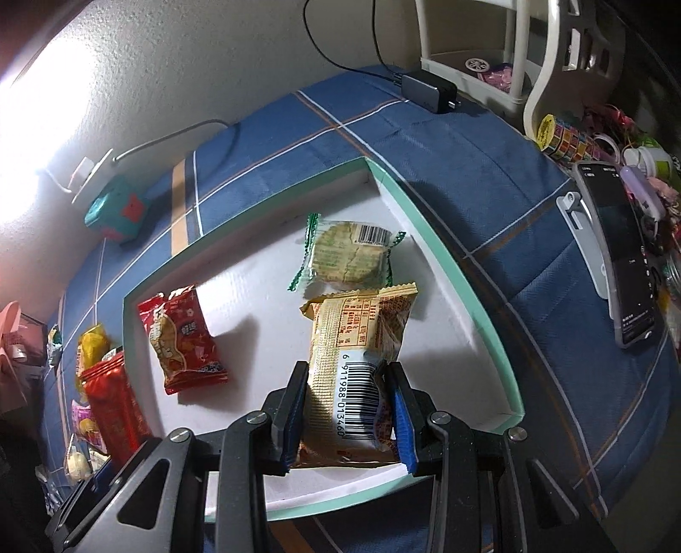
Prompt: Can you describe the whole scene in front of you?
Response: My black gripper is over a white tray with a green rim, with a tan snack packet between its jaws and a red packet and a clear-and-green wrapped biscuit also in view there. The tray sits on a blue cloth with white and brown stripes. Around it are more colourful packets on the left, a black power adapter near the wall, and a phone on a stand beside assorted clutter on the right.

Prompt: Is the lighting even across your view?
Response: No, there is a bright glare on the wall at the upper left, while the edges and lower corners are much darker.

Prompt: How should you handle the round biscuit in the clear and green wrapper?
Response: Grip it gently by the edges of its wrapper so that the biscuit inside doesn't crack.

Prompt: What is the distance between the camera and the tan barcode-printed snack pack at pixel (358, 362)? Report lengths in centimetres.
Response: 10.1 cm

